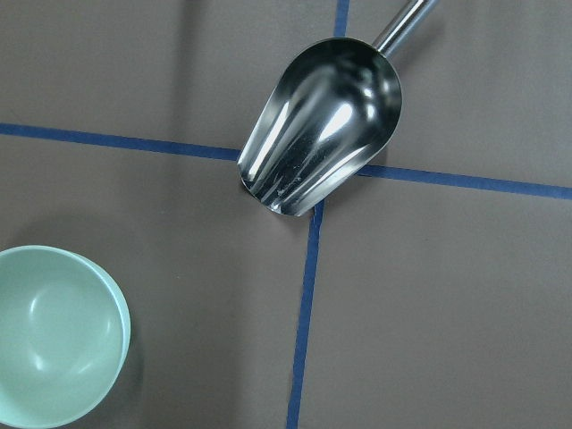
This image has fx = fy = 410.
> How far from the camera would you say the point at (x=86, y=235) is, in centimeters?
It's 36.2cm away.
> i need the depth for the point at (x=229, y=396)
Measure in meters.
Depth: 0.357m.
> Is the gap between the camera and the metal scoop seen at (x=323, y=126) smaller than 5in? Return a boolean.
False
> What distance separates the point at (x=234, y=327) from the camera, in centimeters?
Looks like 35.7cm.
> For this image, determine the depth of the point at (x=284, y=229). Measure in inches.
Roughly 14.1in from the viewpoint.
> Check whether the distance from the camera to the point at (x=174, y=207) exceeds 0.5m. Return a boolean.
False
